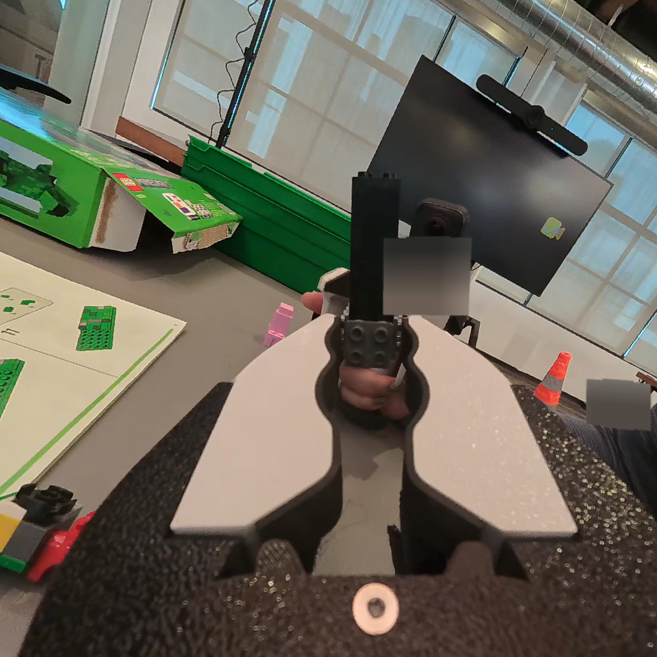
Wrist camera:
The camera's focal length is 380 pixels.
In this image, the depth of point x=433, y=345 is roughly 10.6 cm.
The extra depth of point x=500, y=330 over point x=550, y=434 is 415.0 cm.
The camera sees point x=442, y=495 at a depth of 6.5 cm.
The camera sees point x=471, y=184 at a depth of 270.3 cm.
The camera sees point x=5, y=455 at a depth of 16.0 cm.
As far as I can tell, point x=649, y=562 is 5.1 cm from the camera.
distance from point x=471, y=184 to point x=5, y=455 is roughly 301.0 cm
